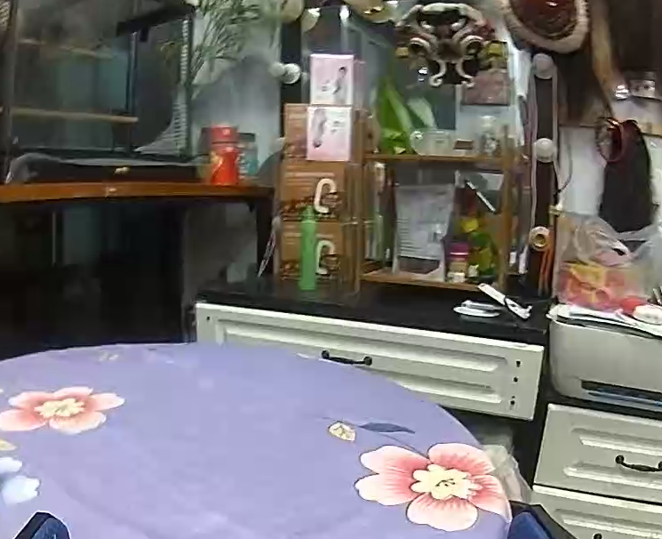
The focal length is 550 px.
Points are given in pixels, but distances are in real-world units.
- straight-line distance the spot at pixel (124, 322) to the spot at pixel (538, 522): 188.2 centimeters
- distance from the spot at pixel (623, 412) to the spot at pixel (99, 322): 169.2 centimeters
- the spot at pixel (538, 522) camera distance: 9.5 centimeters
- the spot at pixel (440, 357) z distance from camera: 104.8 centimeters
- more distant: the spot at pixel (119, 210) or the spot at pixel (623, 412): the spot at pixel (119, 210)
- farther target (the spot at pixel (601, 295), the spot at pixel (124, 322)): the spot at pixel (124, 322)
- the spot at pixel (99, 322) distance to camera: 185.2 centimeters
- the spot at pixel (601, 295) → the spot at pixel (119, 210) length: 153.0 centimeters
